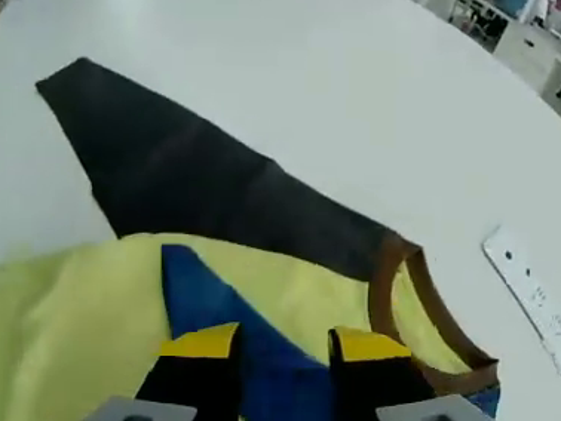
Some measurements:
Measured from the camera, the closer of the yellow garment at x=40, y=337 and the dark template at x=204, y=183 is the yellow garment.
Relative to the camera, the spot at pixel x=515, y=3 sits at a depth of 121.6 cm.
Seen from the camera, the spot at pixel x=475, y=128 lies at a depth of 37.8 cm.
